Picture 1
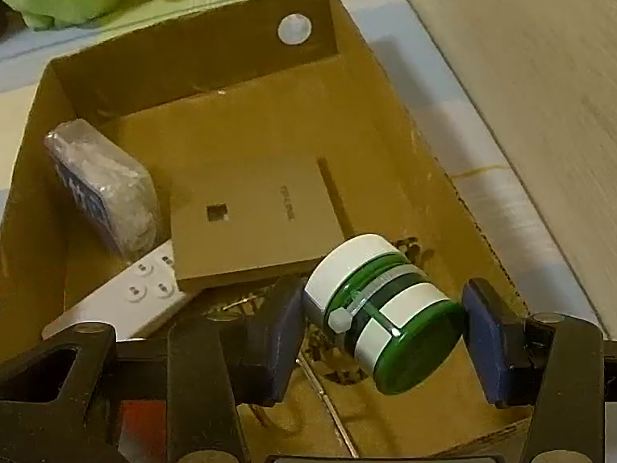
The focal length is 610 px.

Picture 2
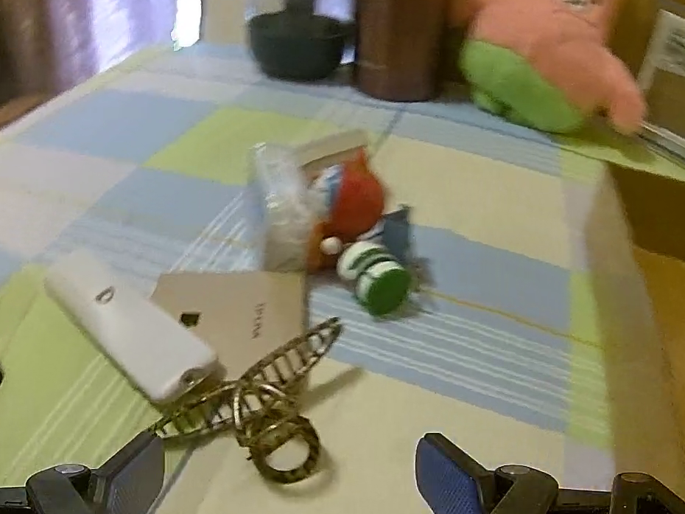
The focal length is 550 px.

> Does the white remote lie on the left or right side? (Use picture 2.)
left
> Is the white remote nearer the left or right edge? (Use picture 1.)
left
